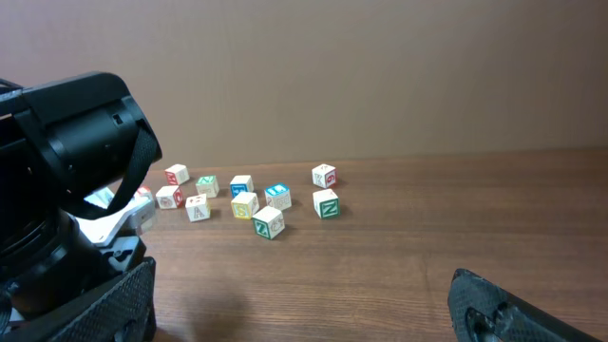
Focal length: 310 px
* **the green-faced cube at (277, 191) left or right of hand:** Left
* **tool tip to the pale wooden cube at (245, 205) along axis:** 12.9 inches
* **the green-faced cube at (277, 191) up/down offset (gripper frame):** Down: 6.2 inches
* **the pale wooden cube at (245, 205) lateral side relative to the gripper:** Left
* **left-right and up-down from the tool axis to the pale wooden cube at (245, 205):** Left: 3.4 inches / down: 6.7 inches
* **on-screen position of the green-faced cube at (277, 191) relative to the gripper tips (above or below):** Above
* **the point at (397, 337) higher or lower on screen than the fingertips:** Lower
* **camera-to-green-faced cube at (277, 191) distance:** 18.7 inches
